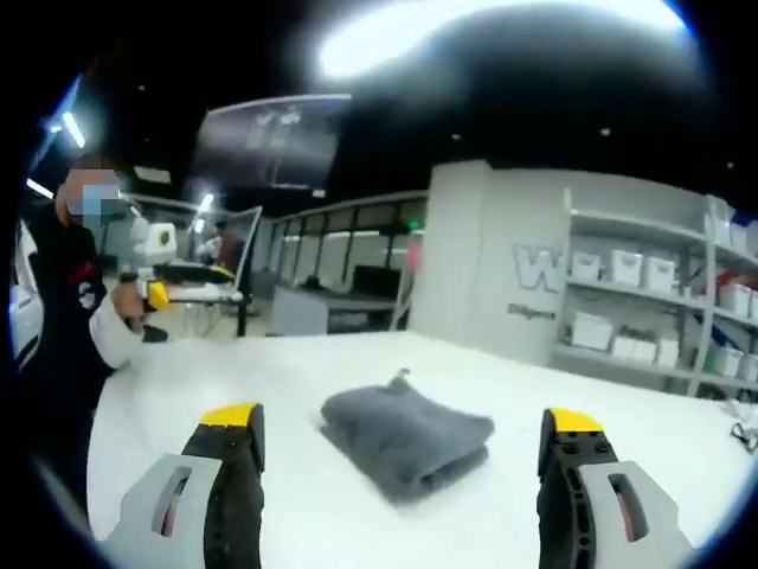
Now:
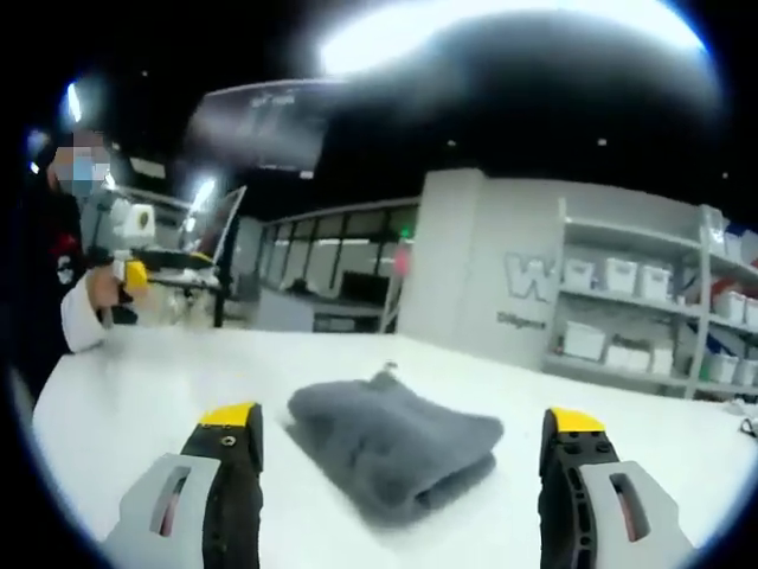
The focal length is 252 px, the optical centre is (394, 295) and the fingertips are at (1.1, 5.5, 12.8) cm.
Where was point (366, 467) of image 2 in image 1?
[388, 457]
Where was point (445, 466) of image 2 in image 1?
[445, 456]
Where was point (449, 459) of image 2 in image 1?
[448, 450]
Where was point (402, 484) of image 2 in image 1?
[412, 469]
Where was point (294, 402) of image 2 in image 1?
[326, 408]
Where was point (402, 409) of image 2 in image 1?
[413, 411]
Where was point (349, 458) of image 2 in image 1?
[375, 451]
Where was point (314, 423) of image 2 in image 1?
[345, 425]
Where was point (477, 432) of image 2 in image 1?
[472, 429]
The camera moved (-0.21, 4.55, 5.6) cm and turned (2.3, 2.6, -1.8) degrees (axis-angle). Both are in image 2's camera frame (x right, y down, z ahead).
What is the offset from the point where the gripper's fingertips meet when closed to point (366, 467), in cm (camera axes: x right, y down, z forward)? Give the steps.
Same point in image 1: (388, 457)
Lens distortion: too large to triangulate
Estimated depth ≈ 15.8 cm
Right of the camera ≈ -2.1 cm
Down from the camera ≈ 13.1 cm
From the fingertips = (right, down, depth) - fingertips = (-2.1, 13.1, 15.8) - (1.1, 5.5, 12.8) = (-3.2, 7.6, 3.0) cm
Is that point where the fingertips would close? no
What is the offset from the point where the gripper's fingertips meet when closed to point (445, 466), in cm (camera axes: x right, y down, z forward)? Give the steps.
Same point in image 1: (445, 456)
Lens distortion: large, but it mostly cancels out here
Without the rotation = (445, 456) rotated by (-2.3, -2.6, 1.8) degrees = (429, 471)
Shift in x = 429 - 445 = -16 px
Pixels from centre = 429 - 394 = 35 px
Depth = (focal length * move right - pixels from centre * move ahead) / shift = (252 * (-0.21) - 35 * 5.6) / (-16) = (-52.92 - 196) / (-16) = -248.92 / (-16) = 15.6 cm
Right of the camera ≈ 3.9 cm
Down from the camera ≈ 13.0 cm
From the fingertips = (right, down, depth) - fingertips = (3.9, 13.0, 15.6) - (1.1, 5.5, 12.8) = (2.8, 7.5, 2.8) cm
Is that point where the fingertips would close? no
